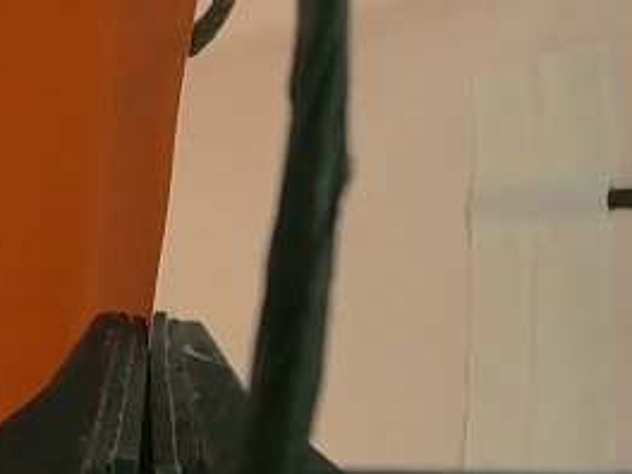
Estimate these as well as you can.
Q1. In this photo, does the spot at (58, 247) lie less than 10 centimetres from the point the shot was taken from? Return a boolean.
A1. False

Q2. Do you think the spot at (113, 123) or the spot at (515, 226) is closer to the camera?
A2. spot at (113, 123)

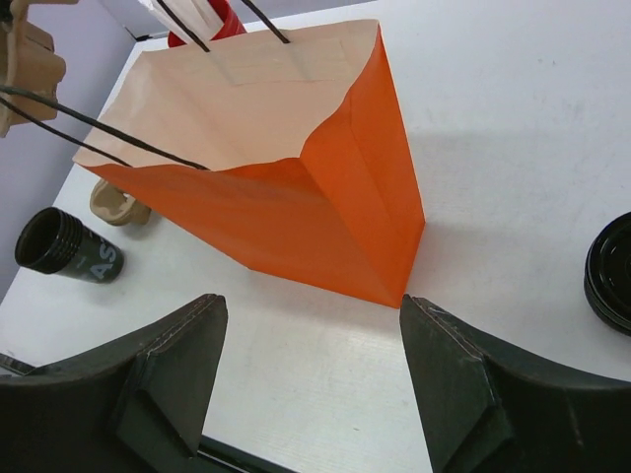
Q3. In this photo, does the spot at (96, 182) lie less than 100 centimetres from the point the shot was taken from? Return a boolean.
A3. True

Q4. Do you think the spot at (187, 41) or the spot at (281, 223) is closer to the camera?
A4. spot at (281, 223)

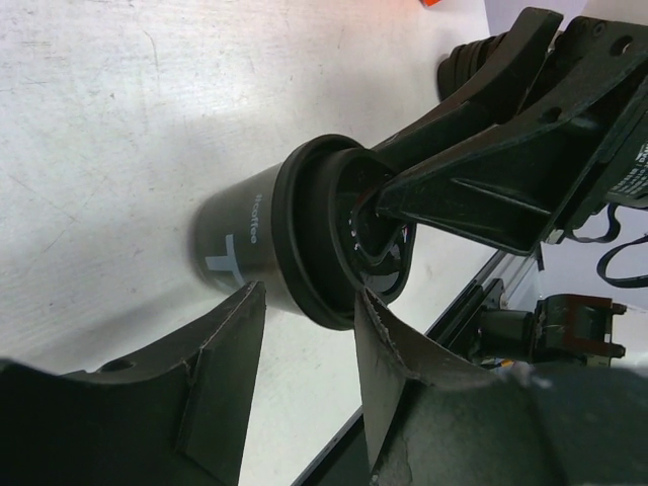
Q5. In this photo, does the spot at (201, 279) lie less than 40 centimetres from the point the shot was taken from? Return a boolean.
A5. True

Q6. Do you think the spot at (149, 311) or the spot at (522, 333) is closer to the camera?
A6. spot at (149, 311)

